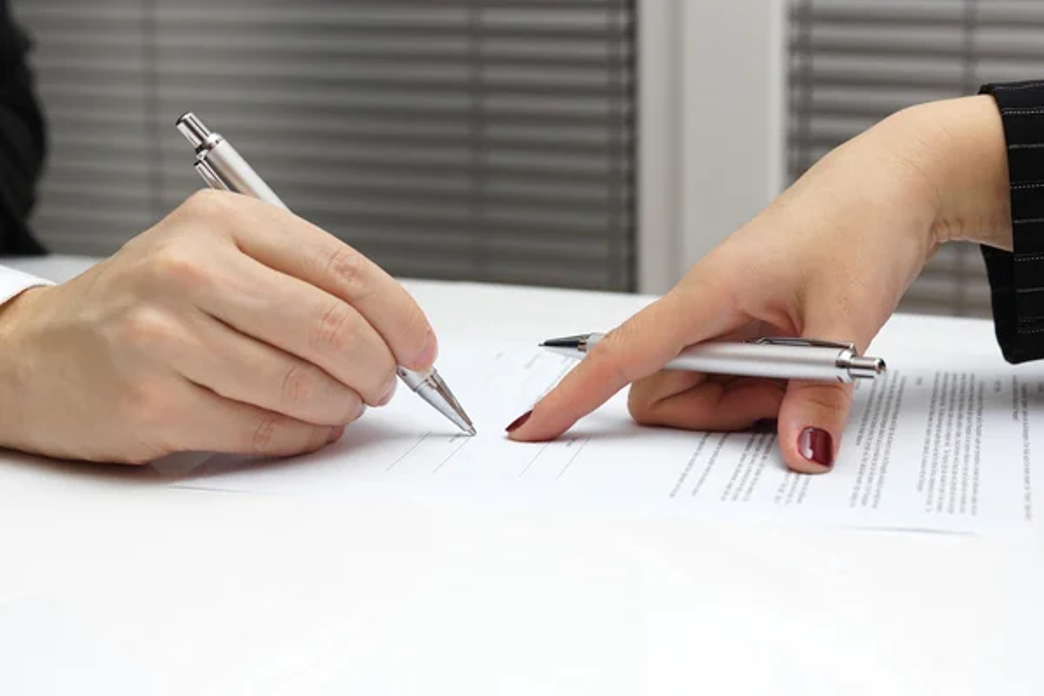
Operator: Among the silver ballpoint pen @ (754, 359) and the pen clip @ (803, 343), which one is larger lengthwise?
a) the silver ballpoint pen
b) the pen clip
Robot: a
